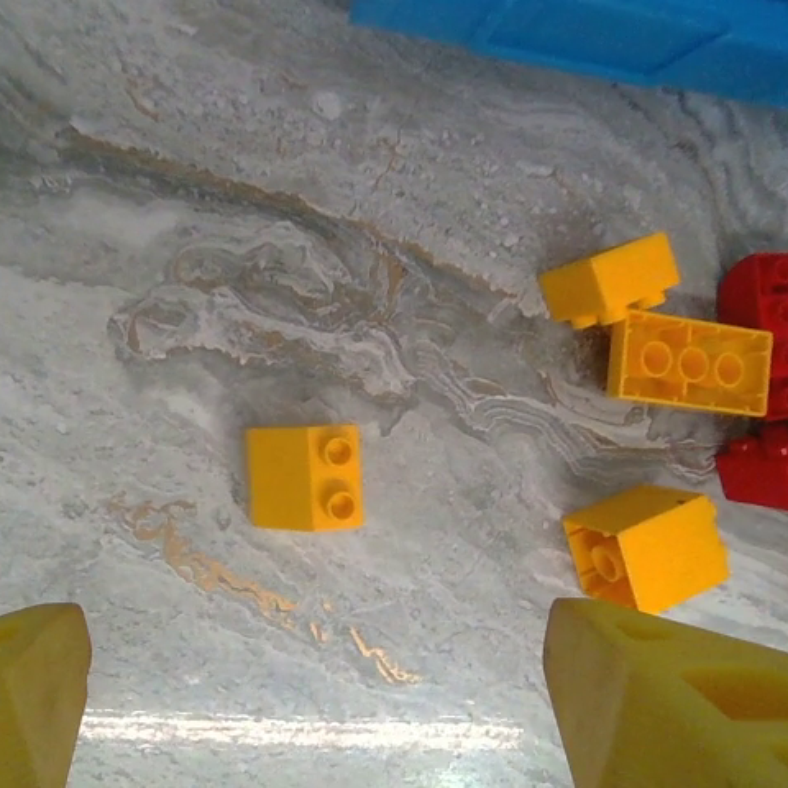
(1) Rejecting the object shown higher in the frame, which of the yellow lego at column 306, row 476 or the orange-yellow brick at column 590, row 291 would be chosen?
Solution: the yellow lego
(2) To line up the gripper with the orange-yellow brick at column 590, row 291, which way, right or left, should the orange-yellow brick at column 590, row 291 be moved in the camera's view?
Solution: left
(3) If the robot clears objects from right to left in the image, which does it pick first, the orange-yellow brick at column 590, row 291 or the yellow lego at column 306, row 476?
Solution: the orange-yellow brick
